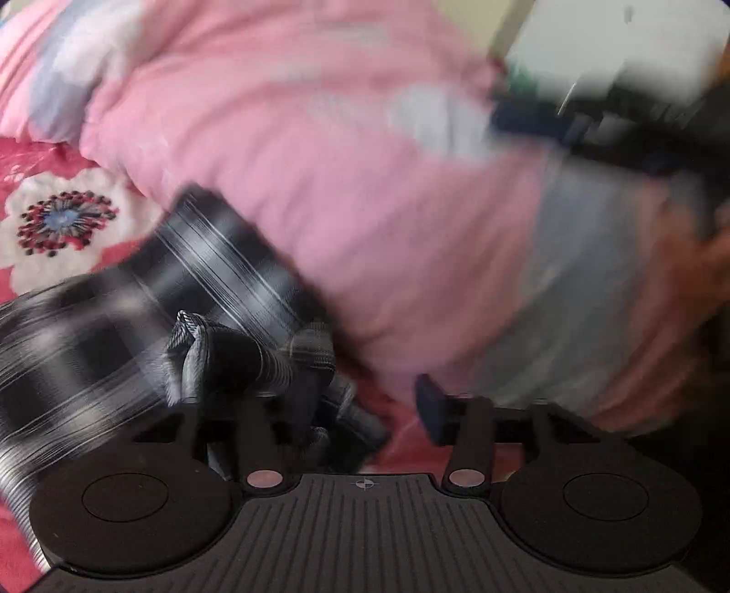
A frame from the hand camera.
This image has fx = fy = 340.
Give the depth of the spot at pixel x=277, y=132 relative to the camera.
roughly 0.221 m
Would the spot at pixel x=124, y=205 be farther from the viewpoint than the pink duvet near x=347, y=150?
yes
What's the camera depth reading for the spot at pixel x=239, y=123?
roughly 0.225 m
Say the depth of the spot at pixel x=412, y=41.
roughly 0.286 m
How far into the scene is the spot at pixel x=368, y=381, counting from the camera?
roughly 0.226 m
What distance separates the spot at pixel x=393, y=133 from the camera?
roughly 0.209 m
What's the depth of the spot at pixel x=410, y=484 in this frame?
roughly 0.060 m
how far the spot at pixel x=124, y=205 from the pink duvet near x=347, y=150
roughly 0.235 m
